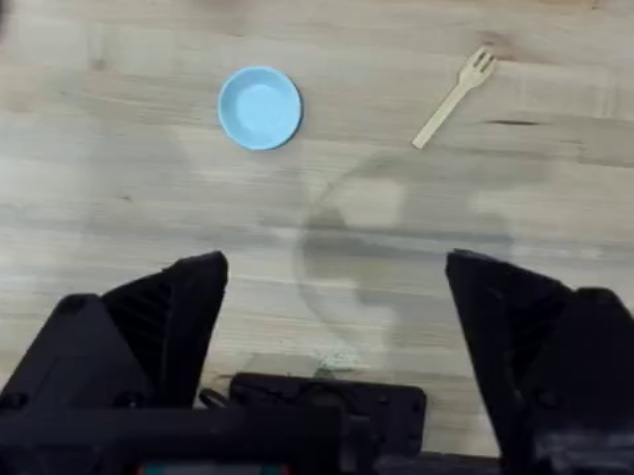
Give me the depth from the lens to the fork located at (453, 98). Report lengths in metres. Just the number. 0.460
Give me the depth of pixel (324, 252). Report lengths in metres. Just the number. 0.485
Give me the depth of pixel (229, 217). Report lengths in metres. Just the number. 0.484
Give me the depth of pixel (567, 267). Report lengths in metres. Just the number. 0.477
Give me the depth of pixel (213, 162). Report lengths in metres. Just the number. 0.478
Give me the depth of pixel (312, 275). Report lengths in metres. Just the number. 0.488
